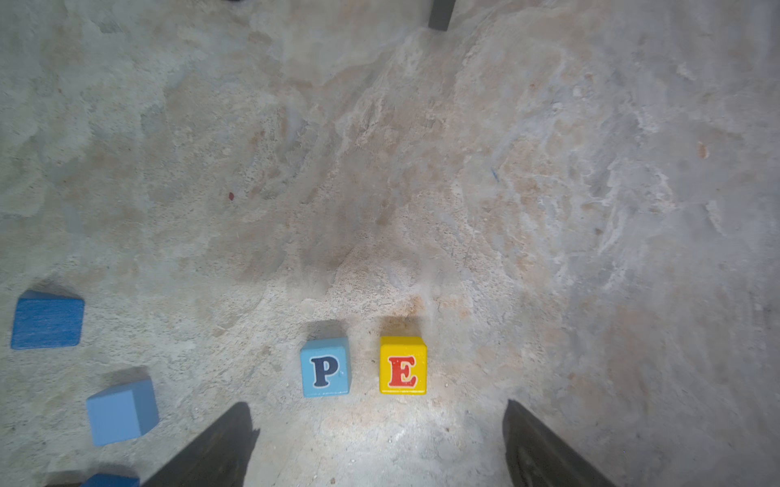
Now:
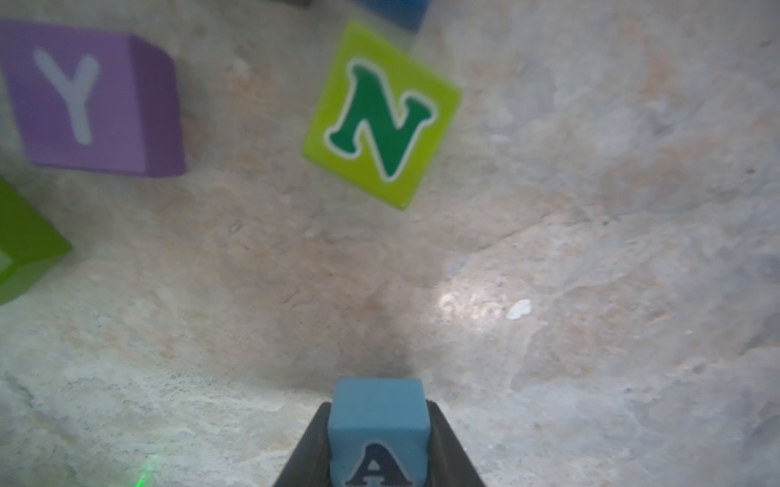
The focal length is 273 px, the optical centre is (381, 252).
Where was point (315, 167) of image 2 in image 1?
out of view
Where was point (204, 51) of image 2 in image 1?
out of view
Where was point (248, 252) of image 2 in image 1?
out of view
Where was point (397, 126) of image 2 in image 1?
out of view
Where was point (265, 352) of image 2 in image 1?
out of view
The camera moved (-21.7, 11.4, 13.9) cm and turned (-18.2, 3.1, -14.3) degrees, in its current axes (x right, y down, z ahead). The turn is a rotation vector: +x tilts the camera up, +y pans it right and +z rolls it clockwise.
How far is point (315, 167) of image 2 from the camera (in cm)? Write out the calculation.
In image 1: out of view, so can't triangulate
Depth by eye ≈ 8.1 cm
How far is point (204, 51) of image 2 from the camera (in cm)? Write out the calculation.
In image 1: out of view, so can't triangulate
Depth by eye ≈ 7.1 cm
